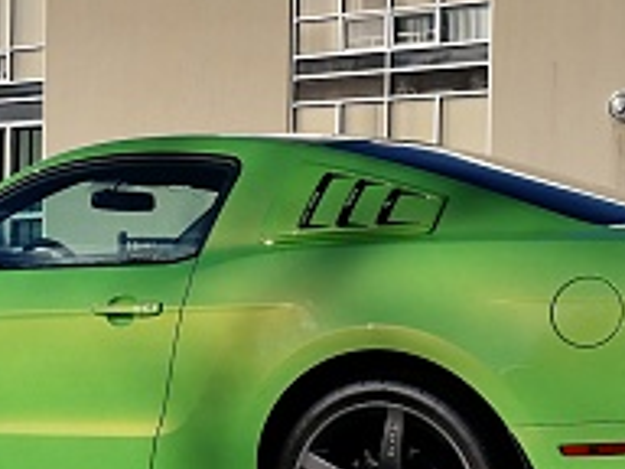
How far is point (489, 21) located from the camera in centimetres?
2430

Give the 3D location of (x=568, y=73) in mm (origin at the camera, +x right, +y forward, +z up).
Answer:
(3583, 23585, 2264)

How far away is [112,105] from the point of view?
28285 millimetres

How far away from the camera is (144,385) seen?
512 centimetres

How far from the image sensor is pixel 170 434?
506 cm

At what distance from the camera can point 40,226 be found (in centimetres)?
563

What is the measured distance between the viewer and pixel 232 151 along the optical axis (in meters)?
5.37

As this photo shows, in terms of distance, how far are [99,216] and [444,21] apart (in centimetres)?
1963

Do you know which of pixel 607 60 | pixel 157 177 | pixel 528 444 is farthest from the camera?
pixel 607 60

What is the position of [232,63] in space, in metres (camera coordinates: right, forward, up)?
(-1.31, 27.12, 2.80)

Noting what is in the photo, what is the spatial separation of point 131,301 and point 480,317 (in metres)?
1.18

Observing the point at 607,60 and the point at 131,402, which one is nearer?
the point at 131,402

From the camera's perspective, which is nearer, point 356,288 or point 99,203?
point 356,288

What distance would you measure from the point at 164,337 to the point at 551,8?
63.4 feet

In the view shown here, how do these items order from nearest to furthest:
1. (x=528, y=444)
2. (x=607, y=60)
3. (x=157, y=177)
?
(x=528, y=444)
(x=157, y=177)
(x=607, y=60)

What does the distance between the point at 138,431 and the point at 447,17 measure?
2021 centimetres

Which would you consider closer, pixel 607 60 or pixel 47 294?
pixel 47 294

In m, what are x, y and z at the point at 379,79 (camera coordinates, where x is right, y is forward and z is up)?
(1.01, 25.55, 2.37)

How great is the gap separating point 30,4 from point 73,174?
24.9 m

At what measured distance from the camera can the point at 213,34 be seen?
89.8ft

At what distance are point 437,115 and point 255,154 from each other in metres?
19.8

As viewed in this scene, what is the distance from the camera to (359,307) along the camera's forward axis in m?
4.77

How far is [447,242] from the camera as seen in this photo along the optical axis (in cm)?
480
